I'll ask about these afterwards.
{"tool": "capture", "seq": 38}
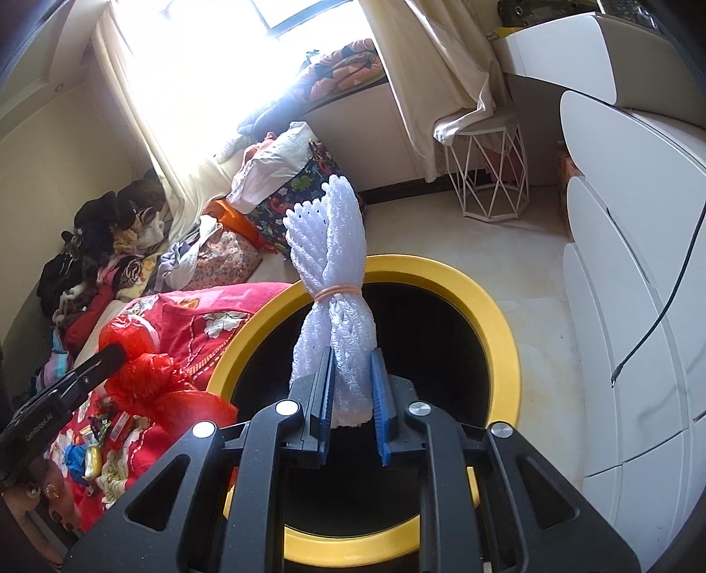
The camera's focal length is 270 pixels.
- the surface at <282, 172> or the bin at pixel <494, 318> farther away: the surface at <282, 172>
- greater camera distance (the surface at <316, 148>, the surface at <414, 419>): the surface at <316, 148>
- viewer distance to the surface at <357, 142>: 49.3 inches
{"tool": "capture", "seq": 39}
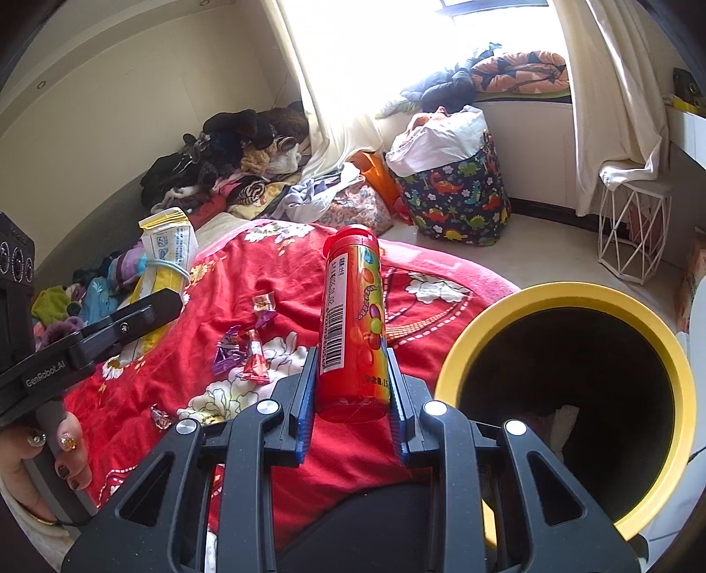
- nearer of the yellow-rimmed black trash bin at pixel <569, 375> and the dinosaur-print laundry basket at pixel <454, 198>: the yellow-rimmed black trash bin
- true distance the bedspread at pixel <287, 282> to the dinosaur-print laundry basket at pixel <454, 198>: 36.2 inches
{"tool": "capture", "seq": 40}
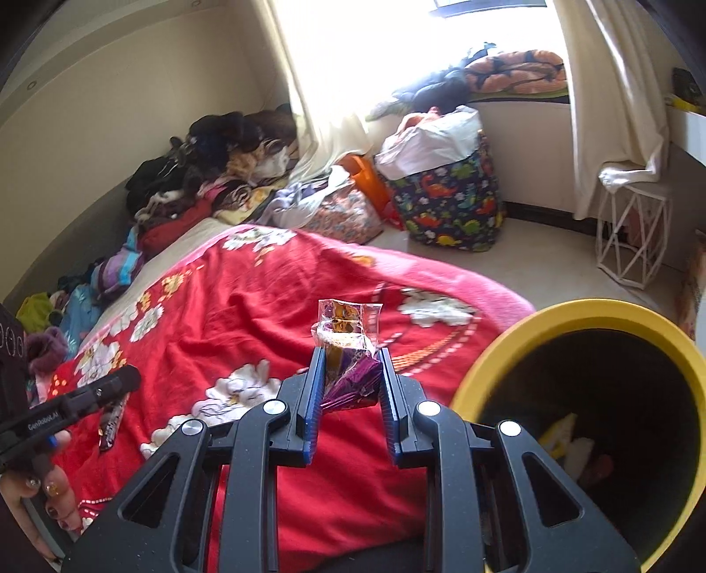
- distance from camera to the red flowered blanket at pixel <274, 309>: 13.8 inches
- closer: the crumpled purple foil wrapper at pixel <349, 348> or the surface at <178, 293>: the crumpled purple foil wrapper at pixel <349, 348>
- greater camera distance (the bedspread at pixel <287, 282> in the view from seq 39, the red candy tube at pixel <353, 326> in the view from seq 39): the bedspread
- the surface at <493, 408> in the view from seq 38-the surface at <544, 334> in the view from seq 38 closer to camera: the surface at <493, 408> in the view from seq 38
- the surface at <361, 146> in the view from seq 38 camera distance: 49.8 inches
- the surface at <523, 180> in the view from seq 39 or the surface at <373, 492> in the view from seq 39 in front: the surface at <373, 492> in the view from seq 39
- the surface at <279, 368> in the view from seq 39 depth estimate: 12.1 inches
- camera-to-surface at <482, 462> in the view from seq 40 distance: 2.5 inches
